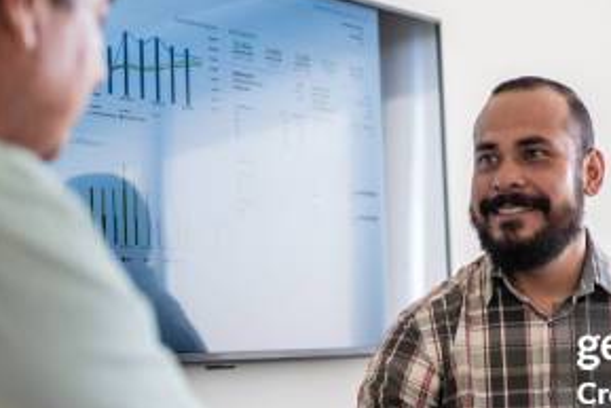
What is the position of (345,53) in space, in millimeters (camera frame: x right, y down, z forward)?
(96, -352, 2367)

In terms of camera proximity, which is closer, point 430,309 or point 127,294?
point 127,294

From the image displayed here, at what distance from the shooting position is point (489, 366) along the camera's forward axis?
1.63 meters

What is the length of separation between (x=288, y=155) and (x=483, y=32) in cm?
93

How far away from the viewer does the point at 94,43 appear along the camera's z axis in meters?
0.81

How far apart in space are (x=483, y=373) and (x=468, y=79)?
133cm

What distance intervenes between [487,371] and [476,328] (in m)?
0.08

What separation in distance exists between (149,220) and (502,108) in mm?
695

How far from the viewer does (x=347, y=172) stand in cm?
234

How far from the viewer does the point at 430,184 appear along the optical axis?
2.57 metres

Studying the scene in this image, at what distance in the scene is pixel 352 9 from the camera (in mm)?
2400

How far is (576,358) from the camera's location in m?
1.61

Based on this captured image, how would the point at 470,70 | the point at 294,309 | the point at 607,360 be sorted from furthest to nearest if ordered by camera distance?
the point at 470,70 → the point at 294,309 → the point at 607,360

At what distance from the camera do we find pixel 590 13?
3311 millimetres

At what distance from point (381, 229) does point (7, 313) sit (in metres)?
1.83

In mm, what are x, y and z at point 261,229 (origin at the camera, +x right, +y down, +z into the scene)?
(-91, 54, 2144)

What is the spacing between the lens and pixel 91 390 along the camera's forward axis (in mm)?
624

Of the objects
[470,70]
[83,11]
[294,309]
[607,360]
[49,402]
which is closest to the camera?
[49,402]

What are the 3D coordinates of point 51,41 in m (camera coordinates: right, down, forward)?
(-0.18, -0.12, 0.76)

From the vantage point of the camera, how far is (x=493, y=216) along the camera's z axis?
1.76 meters

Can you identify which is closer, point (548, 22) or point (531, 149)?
point (531, 149)

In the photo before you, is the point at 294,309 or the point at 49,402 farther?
the point at 294,309

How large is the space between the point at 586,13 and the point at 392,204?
127 centimetres
